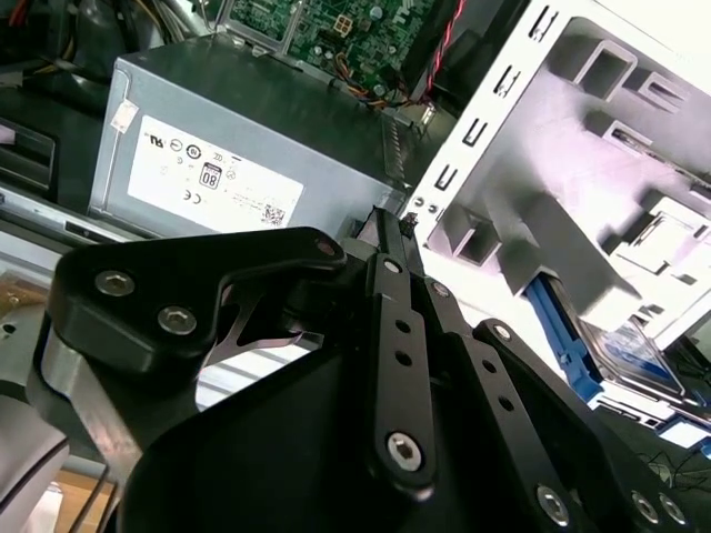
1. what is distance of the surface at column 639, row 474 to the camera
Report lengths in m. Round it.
About 0.08 m
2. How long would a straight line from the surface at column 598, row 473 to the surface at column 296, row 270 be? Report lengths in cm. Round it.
About 7 cm
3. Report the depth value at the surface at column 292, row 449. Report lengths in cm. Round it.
About 6 cm
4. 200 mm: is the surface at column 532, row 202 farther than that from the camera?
Yes
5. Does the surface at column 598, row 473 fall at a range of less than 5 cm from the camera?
No
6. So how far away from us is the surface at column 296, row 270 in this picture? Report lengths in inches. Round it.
About 4 in
